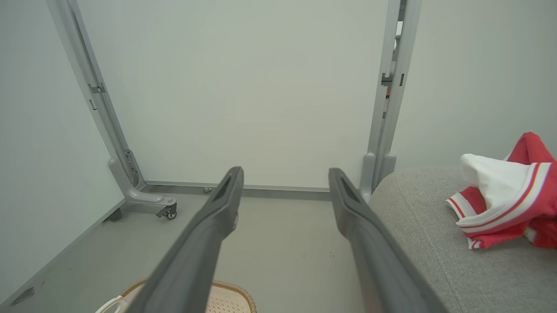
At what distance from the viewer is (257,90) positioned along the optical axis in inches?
26.41

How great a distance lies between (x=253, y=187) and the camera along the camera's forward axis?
846 mm

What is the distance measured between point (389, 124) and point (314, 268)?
48.7 cm

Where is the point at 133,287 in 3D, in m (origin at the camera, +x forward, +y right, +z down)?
(0.419, -0.296, 0.266)

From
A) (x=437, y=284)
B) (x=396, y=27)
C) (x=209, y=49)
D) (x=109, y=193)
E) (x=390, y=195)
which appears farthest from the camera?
(x=109, y=193)

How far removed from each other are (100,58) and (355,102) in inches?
33.18

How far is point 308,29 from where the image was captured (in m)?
0.58

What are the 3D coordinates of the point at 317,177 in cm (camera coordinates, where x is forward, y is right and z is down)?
(78.5, 14.2, 7.8)

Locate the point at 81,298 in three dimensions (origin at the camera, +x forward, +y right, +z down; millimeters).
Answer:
(543, -537, 386)

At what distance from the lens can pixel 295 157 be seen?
760mm

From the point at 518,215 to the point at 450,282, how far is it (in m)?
0.10

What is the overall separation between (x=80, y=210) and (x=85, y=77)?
0.41m

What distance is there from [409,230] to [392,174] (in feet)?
0.53

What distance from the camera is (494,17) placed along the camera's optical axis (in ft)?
1.63

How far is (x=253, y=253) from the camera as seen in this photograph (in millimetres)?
647

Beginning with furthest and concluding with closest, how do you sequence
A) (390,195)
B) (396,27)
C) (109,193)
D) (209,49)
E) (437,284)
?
(109,193)
(209,49)
(396,27)
(390,195)
(437,284)

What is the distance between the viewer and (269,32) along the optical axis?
59.3 centimetres

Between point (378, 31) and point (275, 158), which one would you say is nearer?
point (378, 31)

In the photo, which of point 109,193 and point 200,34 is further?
point 109,193

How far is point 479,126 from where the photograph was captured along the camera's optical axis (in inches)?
24.29

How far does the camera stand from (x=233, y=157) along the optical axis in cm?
79.4

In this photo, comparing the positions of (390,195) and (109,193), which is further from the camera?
(109,193)

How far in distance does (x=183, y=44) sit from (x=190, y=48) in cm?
2.5
